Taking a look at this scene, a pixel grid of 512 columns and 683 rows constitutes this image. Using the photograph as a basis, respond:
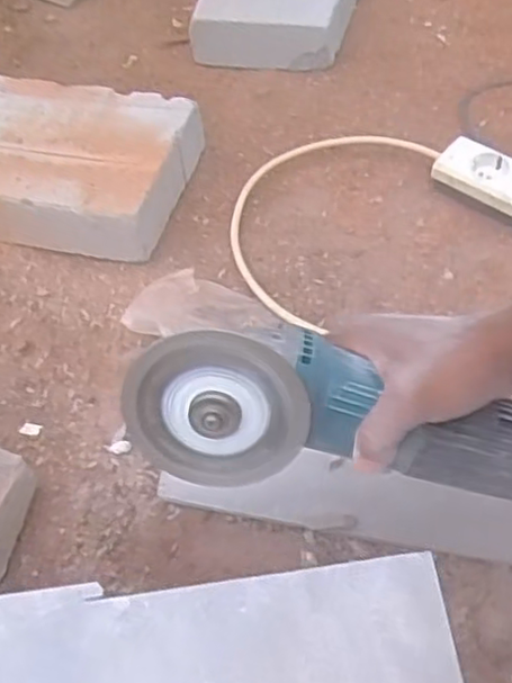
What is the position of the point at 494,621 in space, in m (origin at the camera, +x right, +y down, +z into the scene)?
(0.170, 0.198, 0.550)

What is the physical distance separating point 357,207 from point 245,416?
1.467 ft

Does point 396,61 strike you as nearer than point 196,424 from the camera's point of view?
No

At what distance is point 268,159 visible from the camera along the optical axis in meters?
0.872

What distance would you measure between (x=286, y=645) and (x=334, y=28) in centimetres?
77.0

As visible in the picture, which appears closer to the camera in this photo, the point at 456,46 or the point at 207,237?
the point at 207,237

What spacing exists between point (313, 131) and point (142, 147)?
0.232 metres

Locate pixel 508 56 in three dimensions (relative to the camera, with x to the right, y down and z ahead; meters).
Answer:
(0.343, -0.386, 0.960)

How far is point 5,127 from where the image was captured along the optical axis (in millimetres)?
807

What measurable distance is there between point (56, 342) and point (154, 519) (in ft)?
0.725

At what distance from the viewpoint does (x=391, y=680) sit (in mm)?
432

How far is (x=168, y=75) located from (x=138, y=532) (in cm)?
64.1

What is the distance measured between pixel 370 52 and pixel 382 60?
0.080ft

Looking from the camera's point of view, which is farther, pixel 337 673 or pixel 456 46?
pixel 456 46

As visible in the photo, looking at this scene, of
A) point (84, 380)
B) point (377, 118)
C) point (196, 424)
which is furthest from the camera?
point (377, 118)

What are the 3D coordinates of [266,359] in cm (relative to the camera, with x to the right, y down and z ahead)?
(0.6, 0.9, 40.6)

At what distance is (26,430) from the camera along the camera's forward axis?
2.234 feet

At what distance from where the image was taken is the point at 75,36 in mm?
1044

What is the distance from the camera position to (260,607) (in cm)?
46.0

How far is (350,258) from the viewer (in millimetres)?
770

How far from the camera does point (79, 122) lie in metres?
0.807

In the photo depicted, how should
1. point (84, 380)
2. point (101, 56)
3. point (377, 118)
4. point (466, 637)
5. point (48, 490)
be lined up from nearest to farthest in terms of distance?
1. point (466, 637)
2. point (48, 490)
3. point (84, 380)
4. point (377, 118)
5. point (101, 56)

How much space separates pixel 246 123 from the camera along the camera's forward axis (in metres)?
0.910
